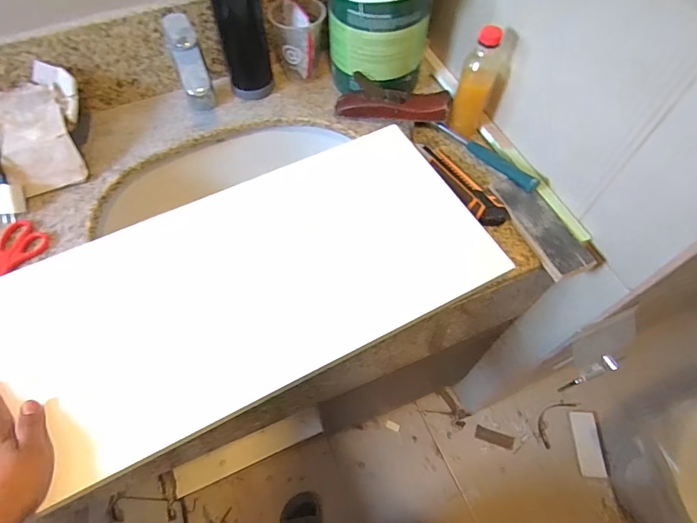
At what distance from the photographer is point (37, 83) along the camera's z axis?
66.6cm

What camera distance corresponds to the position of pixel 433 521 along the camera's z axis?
1.219 metres

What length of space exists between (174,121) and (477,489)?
1264 millimetres

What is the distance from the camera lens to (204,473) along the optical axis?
1125mm

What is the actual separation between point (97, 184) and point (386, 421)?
1.049 m

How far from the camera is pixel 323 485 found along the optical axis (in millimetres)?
1210

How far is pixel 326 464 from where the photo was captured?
4.021ft

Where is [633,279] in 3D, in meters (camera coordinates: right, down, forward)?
(0.384, 0.025, 0.577)

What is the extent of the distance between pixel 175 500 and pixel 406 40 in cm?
115.3

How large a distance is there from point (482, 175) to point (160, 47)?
1.918ft

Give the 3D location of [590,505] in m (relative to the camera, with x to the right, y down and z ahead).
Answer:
(0.688, 0.697, 1.215)

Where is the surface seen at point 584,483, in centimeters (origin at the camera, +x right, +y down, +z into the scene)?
(68.5, 64.5, 123.9)

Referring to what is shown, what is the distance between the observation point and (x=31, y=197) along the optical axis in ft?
2.114

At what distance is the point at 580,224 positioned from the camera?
623mm

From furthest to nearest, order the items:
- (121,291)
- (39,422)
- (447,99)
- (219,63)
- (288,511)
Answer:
(288,511) > (219,63) > (447,99) > (121,291) > (39,422)

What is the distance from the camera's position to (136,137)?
0.729 meters

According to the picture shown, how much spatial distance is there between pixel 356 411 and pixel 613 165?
1.017 meters

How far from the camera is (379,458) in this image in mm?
1275

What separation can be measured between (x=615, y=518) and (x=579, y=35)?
4.189 ft

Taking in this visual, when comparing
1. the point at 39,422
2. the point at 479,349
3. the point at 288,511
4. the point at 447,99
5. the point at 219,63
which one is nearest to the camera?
the point at 39,422

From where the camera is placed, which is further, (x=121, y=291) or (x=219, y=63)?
(x=219, y=63)

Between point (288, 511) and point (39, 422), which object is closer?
point (39, 422)

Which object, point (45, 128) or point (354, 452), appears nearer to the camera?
point (45, 128)
